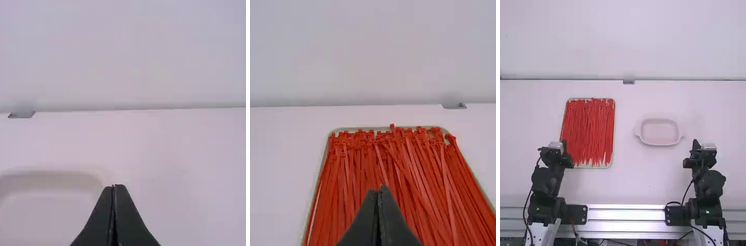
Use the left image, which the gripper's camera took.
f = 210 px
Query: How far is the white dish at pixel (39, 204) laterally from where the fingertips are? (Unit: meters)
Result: left by 0.115 meters
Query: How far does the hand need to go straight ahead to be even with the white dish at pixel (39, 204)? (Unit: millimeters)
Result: 158 millimeters
